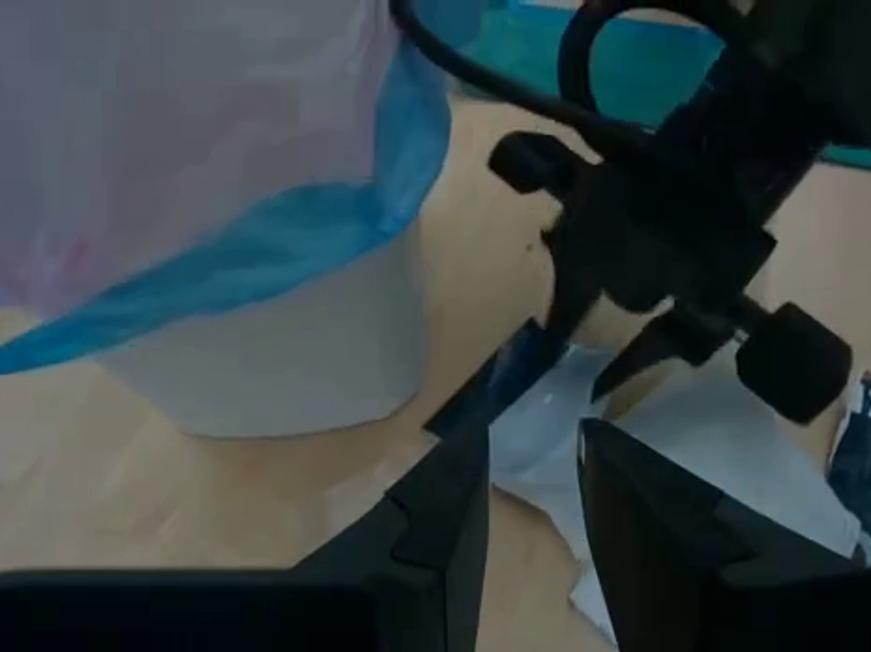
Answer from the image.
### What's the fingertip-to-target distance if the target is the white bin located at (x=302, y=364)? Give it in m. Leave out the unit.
0.171

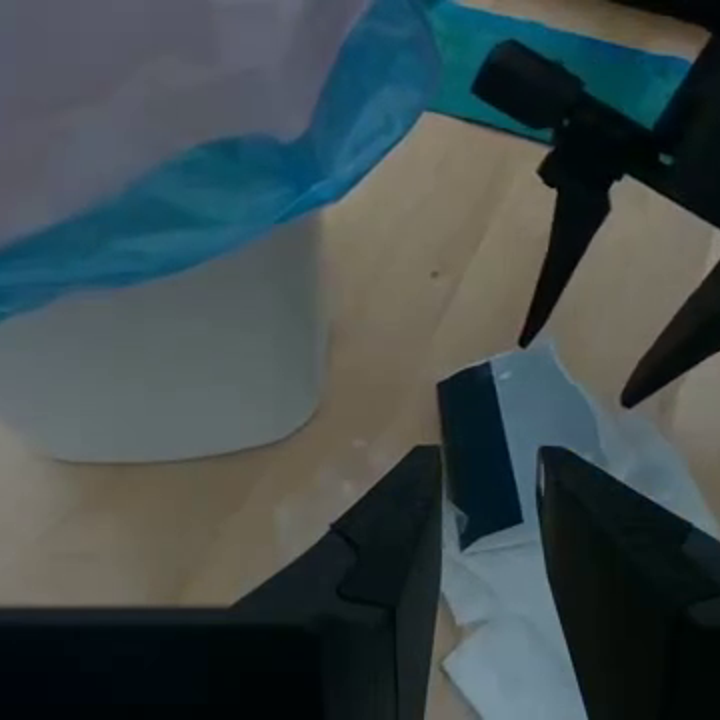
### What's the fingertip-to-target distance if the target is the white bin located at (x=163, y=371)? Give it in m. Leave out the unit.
0.163

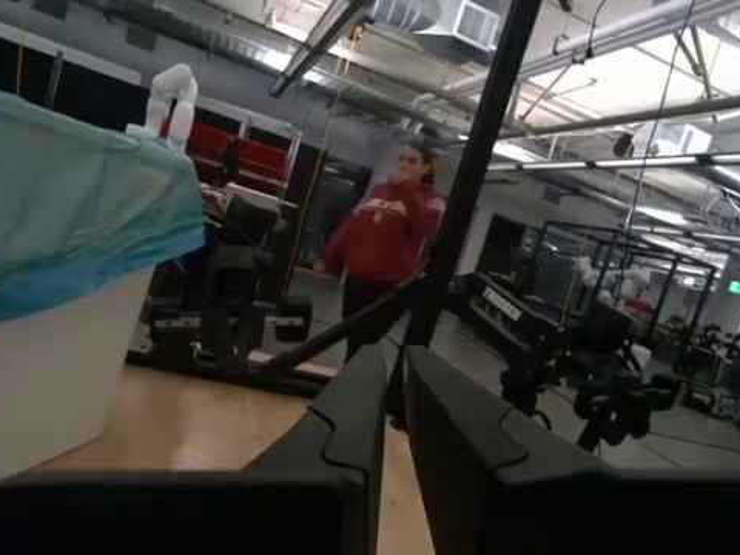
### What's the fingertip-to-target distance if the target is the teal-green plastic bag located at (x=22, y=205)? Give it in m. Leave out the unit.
0.341

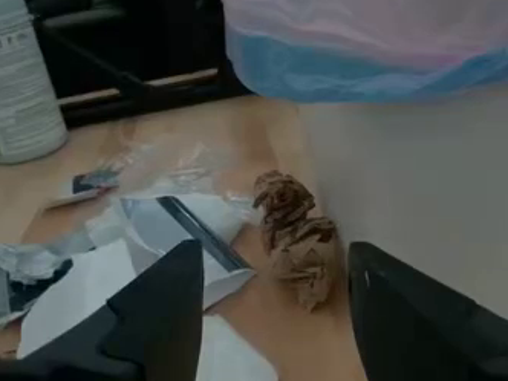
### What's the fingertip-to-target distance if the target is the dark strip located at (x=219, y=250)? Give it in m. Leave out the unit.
0.278

